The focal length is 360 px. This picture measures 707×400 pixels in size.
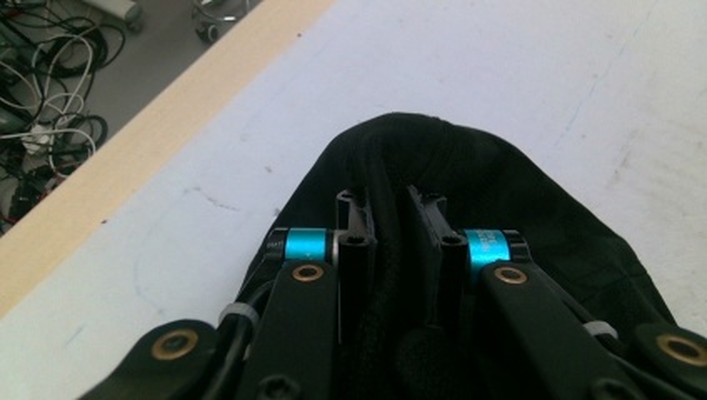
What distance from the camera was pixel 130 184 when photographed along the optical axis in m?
0.27

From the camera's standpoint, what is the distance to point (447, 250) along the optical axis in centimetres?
8.2

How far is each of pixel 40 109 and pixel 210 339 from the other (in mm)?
1400

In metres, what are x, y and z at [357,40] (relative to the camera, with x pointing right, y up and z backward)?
(0.003, 0.123, -0.280)

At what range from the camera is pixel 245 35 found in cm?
30.9

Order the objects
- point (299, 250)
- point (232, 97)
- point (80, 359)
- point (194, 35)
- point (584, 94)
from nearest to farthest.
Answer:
1. point (299, 250)
2. point (80, 359)
3. point (584, 94)
4. point (232, 97)
5. point (194, 35)

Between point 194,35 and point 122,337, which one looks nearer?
point 122,337

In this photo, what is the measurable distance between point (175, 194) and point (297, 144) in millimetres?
90

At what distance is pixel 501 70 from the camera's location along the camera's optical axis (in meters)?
0.26

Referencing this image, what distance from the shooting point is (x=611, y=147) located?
0.750 ft

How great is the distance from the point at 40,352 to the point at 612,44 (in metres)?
0.43

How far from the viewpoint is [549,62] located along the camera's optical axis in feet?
0.84

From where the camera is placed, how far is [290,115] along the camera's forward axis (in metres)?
0.26

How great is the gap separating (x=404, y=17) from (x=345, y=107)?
9.3cm

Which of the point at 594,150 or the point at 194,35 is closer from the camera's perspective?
the point at 594,150

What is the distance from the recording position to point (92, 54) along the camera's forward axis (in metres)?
1.14

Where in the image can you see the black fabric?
(526, 192)

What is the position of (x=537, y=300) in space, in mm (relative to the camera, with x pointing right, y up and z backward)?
(33, -18, -64)
